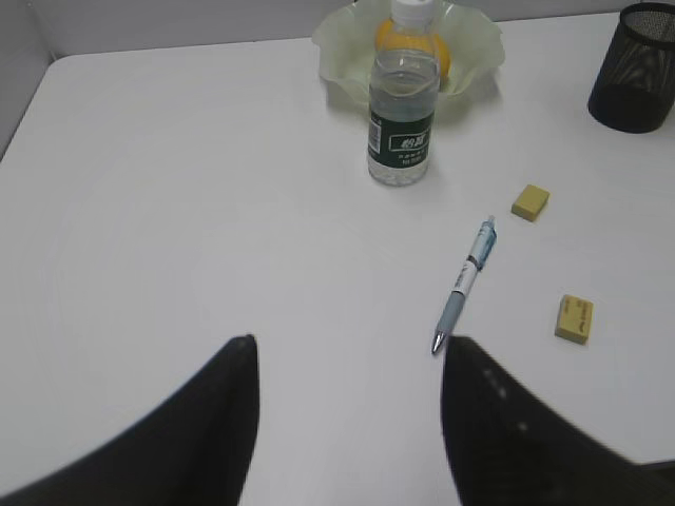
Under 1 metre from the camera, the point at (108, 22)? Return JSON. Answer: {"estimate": true}
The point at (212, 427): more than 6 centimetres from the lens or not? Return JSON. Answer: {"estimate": true}
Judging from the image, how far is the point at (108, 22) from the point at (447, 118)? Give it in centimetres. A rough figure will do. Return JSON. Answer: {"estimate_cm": 44}
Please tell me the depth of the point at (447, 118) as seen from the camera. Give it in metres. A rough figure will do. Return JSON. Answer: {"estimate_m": 0.57}
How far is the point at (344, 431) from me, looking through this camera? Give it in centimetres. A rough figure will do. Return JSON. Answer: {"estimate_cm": 35}
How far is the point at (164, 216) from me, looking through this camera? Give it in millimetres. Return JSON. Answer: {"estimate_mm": 484}
